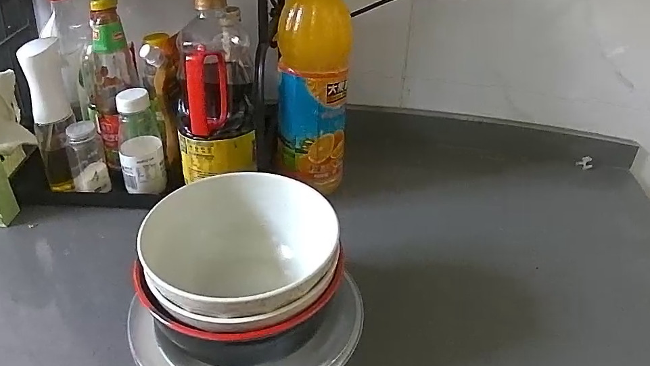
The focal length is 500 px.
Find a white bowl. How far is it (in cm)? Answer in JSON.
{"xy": [234, 244], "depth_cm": 44.5}
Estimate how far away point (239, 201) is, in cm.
44.0
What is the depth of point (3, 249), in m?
0.546
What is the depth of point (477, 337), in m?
0.476
